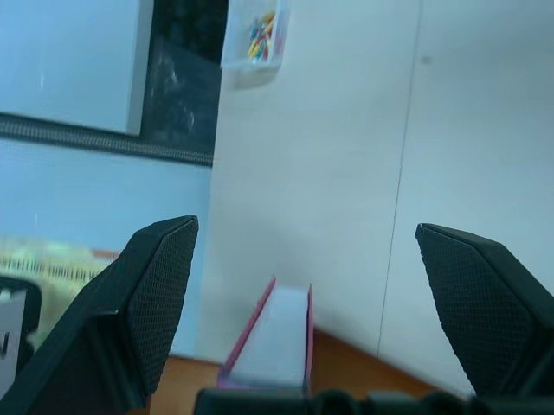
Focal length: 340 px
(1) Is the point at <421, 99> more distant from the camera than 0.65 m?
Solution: No.
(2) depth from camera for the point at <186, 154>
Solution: 0.780 m.
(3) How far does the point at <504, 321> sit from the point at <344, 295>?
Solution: 0.310 m.
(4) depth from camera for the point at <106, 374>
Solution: 0.063 m.
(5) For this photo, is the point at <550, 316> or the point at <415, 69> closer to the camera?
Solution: The point at <550, 316>.
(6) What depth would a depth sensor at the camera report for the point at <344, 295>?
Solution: 0.369 m.
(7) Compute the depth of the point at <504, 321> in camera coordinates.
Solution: 0.068 m.
